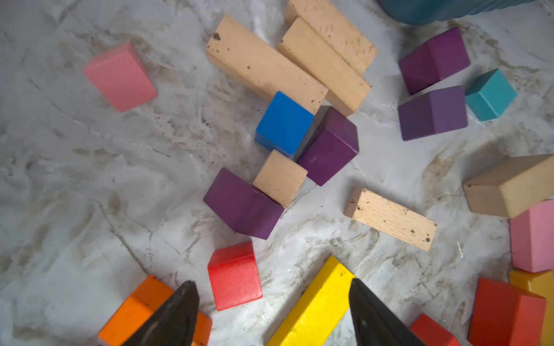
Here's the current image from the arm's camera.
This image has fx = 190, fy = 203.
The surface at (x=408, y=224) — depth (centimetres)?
Approximately 15.4 cm.

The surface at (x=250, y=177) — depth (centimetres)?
Approximately 14.8 cm.

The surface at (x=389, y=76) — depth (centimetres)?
Approximately 16.5 cm.

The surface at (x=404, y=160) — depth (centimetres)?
Approximately 16.8 cm.

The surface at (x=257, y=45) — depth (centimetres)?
Approximately 13.3 cm.

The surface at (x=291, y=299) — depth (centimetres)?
Approximately 15.5 cm.

